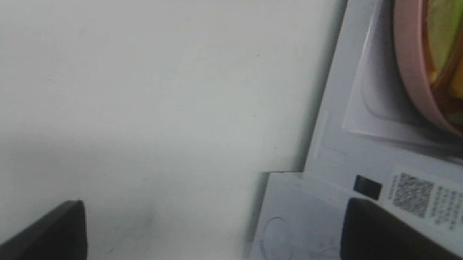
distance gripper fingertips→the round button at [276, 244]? 19.2 centimeters
